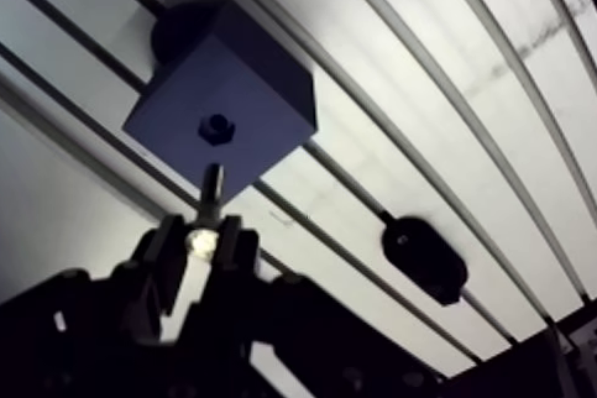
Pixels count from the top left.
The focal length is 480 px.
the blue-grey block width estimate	9.5 cm.
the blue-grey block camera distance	22.5 cm.
